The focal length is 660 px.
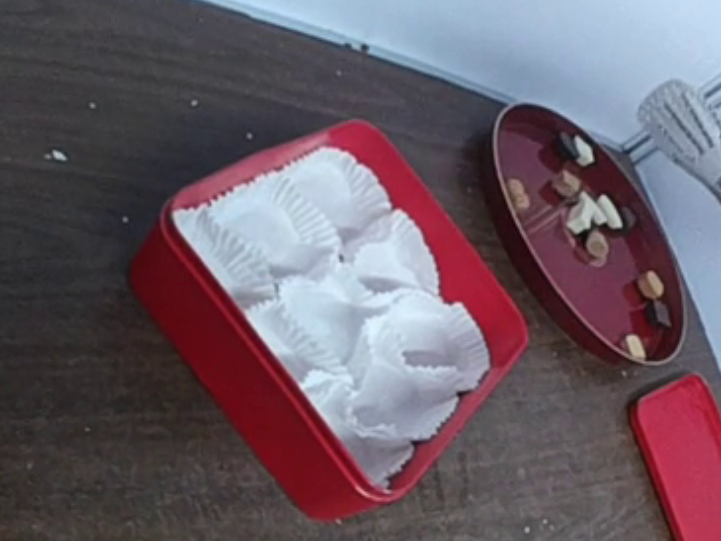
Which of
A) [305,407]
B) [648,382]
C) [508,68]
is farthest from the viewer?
[508,68]

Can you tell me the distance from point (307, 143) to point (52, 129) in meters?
0.153

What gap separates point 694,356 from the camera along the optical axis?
725 mm

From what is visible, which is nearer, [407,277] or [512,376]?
[407,277]

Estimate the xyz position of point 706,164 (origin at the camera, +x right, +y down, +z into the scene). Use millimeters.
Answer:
(225, -72, 394)

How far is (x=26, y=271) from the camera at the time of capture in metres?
0.307

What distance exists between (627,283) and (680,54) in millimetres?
319

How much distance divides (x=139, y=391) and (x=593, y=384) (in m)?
0.394

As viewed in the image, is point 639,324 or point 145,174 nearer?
point 145,174

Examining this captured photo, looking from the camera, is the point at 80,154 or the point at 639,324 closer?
the point at 80,154

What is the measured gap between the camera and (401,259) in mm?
435

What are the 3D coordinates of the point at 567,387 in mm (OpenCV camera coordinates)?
(170, 95, 522)

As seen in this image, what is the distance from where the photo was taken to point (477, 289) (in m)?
0.437

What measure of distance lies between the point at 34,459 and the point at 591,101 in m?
0.753

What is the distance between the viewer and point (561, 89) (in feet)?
2.506

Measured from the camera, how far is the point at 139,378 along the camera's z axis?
31.7 centimetres

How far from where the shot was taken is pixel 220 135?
1.413 feet

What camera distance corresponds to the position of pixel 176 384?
0.328 metres

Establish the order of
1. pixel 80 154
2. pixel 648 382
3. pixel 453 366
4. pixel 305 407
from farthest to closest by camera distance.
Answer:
1. pixel 648 382
2. pixel 453 366
3. pixel 80 154
4. pixel 305 407

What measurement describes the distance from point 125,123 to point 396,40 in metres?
0.331

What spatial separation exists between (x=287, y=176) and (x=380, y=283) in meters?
0.088

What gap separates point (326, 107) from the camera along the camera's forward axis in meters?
0.512

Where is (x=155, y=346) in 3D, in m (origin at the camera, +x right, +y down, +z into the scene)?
(-0.106, 0.038, 0.331)
